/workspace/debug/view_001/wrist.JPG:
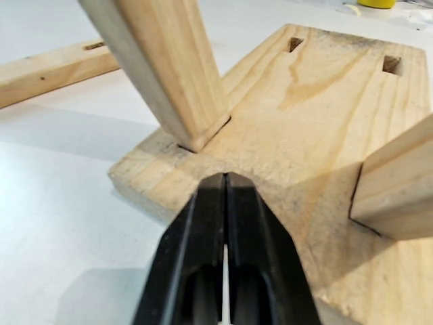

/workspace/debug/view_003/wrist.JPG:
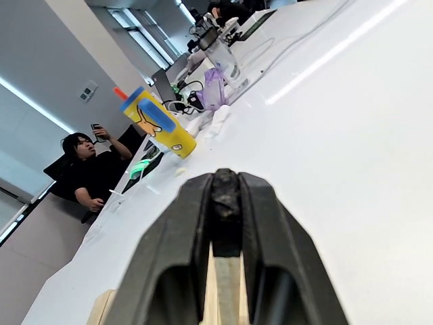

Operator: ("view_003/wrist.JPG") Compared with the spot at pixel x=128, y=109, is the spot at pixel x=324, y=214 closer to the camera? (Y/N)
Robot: Y
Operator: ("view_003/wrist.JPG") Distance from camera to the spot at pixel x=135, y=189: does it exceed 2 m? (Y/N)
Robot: N
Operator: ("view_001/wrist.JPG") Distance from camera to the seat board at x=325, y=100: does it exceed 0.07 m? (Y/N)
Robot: Y
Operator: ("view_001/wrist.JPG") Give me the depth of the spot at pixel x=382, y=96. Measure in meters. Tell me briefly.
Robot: Its depth is about 0.15 m.
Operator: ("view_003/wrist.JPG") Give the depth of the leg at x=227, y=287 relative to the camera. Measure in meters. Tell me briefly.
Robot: That's 0.10 m.
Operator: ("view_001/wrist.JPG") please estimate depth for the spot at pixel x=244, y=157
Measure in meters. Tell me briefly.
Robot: 0.11 m from the camera.
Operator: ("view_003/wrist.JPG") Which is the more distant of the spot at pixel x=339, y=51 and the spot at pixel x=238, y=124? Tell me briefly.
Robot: Farther: the spot at pixel x=238, y=124
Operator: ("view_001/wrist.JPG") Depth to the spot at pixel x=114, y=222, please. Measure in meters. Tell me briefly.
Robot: The depth is 0.12 m.
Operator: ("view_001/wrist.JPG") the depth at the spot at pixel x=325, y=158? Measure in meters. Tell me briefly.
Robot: I'd estimate 0.11 m.
